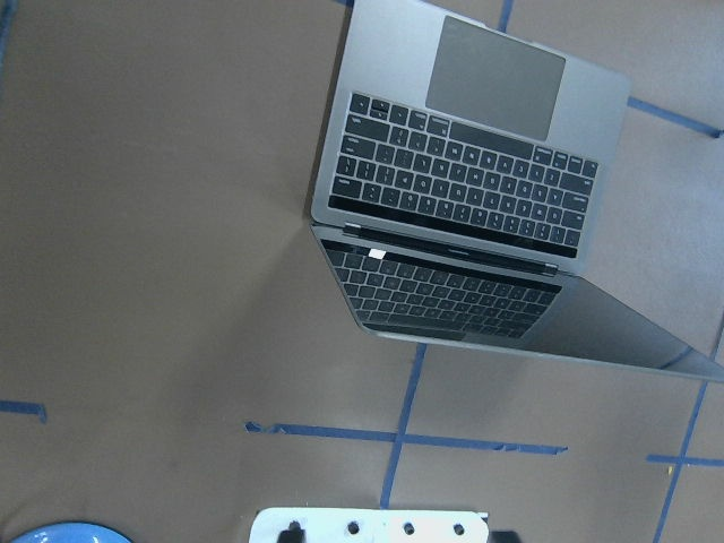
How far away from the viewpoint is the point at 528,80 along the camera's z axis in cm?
51.2

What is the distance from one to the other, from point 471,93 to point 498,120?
38mm

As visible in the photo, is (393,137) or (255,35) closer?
(255,35)

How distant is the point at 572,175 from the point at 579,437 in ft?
0.99

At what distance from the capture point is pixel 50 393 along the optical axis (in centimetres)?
43.6

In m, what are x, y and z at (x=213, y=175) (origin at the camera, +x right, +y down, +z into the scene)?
(-0.127, -0.084, 0.448)

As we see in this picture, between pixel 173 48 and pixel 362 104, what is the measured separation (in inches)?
6.35

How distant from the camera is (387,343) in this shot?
1.710 ft

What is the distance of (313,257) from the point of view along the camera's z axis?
1.591ft

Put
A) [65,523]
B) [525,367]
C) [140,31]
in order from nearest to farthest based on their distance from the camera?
[140,31] → [65,523] → [525,367]

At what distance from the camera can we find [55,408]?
0.44 metres

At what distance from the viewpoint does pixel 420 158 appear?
0.49 meters

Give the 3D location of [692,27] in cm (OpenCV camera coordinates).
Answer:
(36.1, -27.0, 57.0)

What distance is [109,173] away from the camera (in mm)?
424

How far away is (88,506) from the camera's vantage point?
1.510 ft

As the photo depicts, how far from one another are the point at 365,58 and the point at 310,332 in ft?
0.83

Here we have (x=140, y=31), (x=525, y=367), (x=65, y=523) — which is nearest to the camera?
(x=140, y=31)

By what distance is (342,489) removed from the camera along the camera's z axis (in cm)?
53.2

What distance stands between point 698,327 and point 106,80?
0.69 m

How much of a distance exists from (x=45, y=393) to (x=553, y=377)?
0.50 metres

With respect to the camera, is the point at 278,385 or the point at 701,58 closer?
the point at 278,385

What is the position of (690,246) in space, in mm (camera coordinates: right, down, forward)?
(386, -34, 617)

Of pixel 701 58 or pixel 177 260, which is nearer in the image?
pixel 177 260
